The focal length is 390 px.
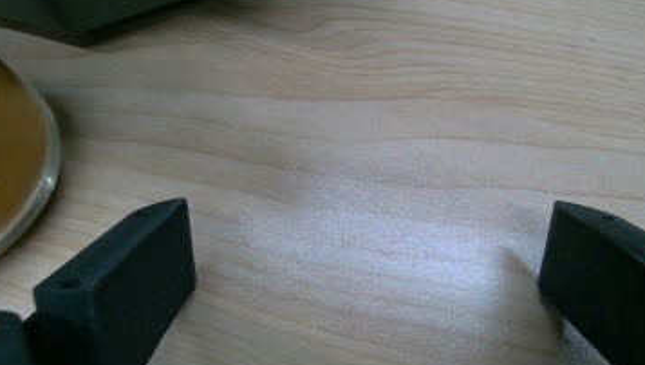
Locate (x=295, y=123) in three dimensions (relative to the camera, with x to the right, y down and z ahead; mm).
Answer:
(-6, -14, 93)

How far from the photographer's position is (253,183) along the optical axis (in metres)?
0.09

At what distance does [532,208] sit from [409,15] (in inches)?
2.40

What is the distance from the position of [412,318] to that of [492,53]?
7.1 centimetres

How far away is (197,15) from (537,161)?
95 mm

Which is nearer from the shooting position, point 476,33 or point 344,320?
point 344,320

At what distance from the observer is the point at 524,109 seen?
94mm

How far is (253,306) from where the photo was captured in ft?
0.25

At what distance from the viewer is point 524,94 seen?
3.77 inches

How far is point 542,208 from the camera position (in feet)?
0.27

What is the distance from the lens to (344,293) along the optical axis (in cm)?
7.6

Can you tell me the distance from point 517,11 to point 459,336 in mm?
89

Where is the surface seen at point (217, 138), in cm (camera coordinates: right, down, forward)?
(-2.4, -1.0, 9.2)

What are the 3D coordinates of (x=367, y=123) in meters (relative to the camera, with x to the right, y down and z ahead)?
(0.011, -0.014, 0.093)

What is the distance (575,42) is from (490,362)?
0.09 metres

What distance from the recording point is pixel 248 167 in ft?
0.29

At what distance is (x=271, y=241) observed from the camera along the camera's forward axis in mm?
82

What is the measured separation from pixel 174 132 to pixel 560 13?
0.351 ft

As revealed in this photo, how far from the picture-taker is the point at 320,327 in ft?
0.24
